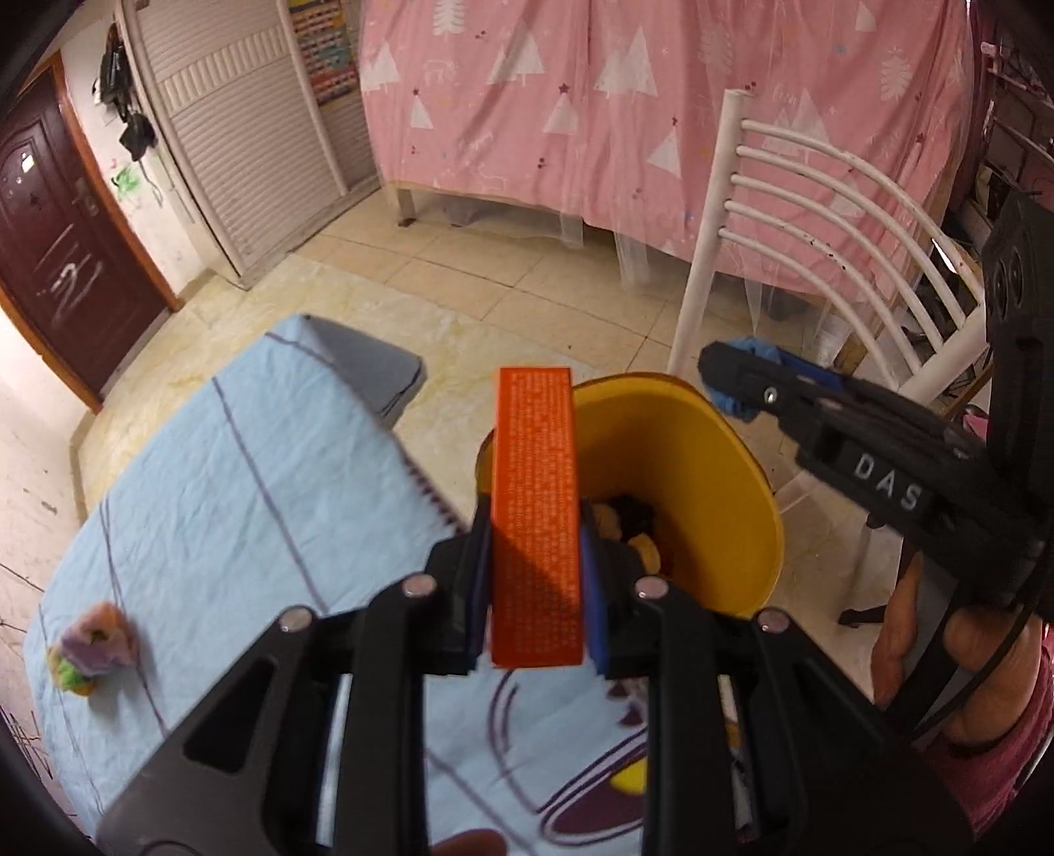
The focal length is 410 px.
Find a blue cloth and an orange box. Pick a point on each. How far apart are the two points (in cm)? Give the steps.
Blue cloth: at (231, 501), depth ≈ 18.2 cm
Orange box: at (537, 508), depth ≈ 10.7 cm
Difference in the image plane ≈ 17.6 cm
Depth difference = 18.2 - 10.7 = 7.5 cm
Total distance = √(difference in the image plane² + depth difference²) = √(17.6² + 7.5²) = 19.1 cm
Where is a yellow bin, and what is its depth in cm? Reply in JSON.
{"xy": [719, 461], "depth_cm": 32.1}
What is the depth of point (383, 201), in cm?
188.5
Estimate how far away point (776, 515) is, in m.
0.256
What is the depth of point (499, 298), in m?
1.350
